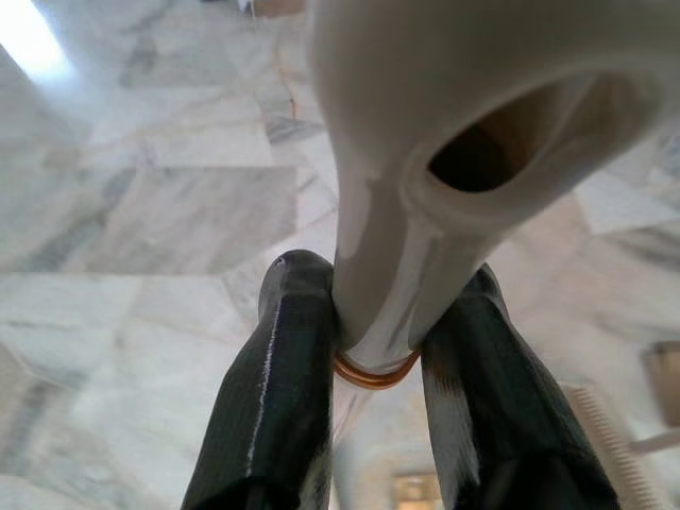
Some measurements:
For this image, determine the depth of the surface at (86,283). [cm]
The depth is 86.2cm.
For this image, determine the depth of the surface at (649,101). [cm]
The depth is 6.2cm.
For this image, determine the depth of the surface at (625,234). [cm]
The depth is 87.2cm.
For this image, determine the depth of the surface at (353,385). [cm]
The depth is 9.6cm.
For this image, determine the depth of the surface at (105,158). [cm]
The depth is 103.1cm.
For this image, determine the depth of the surface at (634,31). [cm]
The depth is 5.5cm.
i need the depth for the surface at (564,121)
[cm]
Approximately 6.5cm.
